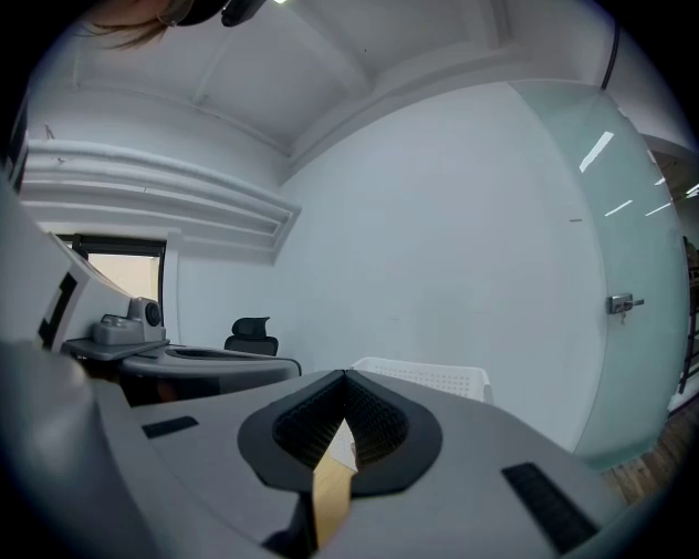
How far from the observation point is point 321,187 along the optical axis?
1.337 m

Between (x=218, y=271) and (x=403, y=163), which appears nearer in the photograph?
(x=403, y=163)

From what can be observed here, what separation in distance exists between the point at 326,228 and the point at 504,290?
1.211 m

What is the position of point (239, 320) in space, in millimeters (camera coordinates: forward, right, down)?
(1138, -854, 311)

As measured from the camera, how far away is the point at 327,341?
48.69 inches

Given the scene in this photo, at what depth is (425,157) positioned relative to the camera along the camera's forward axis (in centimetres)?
85.2

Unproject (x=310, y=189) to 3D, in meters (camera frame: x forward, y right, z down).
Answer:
(1.423, -0.359, -0.826)

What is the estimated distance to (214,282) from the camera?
122.3 cm

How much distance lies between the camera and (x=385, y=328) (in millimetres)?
977

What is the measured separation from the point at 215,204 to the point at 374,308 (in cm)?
158.9

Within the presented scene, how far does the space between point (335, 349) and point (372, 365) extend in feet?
2.423

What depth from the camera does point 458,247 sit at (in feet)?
2.506

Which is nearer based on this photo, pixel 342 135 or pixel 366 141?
pixel 366 141

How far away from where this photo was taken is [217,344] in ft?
3.819

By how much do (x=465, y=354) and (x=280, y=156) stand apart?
2.671 metres

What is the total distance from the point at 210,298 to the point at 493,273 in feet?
6.434

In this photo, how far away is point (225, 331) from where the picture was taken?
1.243 metres

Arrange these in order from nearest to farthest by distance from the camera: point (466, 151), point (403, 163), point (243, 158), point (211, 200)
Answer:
point (466, 151), point (403, 163), point (211, 200), point (243, 158)

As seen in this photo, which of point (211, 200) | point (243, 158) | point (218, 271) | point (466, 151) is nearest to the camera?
point (466, 151)

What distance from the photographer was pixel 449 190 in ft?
2.570

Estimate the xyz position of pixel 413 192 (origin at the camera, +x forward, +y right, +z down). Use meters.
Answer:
(0.902, 0.376, -0.522)

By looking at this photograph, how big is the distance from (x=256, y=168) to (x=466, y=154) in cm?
193.9

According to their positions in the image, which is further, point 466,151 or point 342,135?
point 342,135
